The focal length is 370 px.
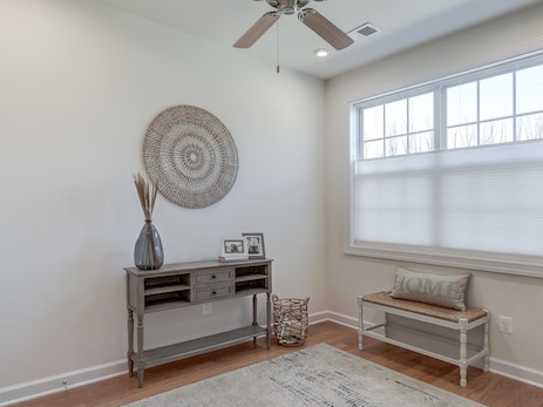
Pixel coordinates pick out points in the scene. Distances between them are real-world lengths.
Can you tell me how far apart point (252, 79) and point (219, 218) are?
56.0 inches

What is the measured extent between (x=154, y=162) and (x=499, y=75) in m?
2.87

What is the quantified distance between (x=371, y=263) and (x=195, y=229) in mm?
1834

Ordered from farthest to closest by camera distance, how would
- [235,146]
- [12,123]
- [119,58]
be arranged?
[235,146] → [119,58] → [12,123]

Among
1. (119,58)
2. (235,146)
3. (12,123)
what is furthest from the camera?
(235,146)

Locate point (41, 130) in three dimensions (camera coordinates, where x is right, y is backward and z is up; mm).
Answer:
(-1575, -2585, 495)

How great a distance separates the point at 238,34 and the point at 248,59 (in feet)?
1.35

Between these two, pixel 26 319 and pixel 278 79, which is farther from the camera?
pixel 278 79

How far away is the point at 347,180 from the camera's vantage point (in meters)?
4.12

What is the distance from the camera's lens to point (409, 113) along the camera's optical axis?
12.0 feet

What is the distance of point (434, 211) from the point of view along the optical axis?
11.1 feet

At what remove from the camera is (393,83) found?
368 centimetres

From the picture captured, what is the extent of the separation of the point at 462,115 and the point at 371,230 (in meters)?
1.37

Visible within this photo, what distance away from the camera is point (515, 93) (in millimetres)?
2955

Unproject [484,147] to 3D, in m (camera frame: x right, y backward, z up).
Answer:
(1.73, -3.05, 0.45)

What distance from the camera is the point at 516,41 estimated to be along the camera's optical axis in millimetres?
2871

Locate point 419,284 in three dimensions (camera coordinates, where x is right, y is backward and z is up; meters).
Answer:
(1.26, -3.16, -0.69)

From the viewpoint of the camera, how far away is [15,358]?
2.44 meters

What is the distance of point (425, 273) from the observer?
3.24m

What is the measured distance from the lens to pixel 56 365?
8.49 ft

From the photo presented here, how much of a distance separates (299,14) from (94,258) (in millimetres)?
2177

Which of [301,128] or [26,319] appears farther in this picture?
[301,128]

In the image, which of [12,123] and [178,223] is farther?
[178,223]
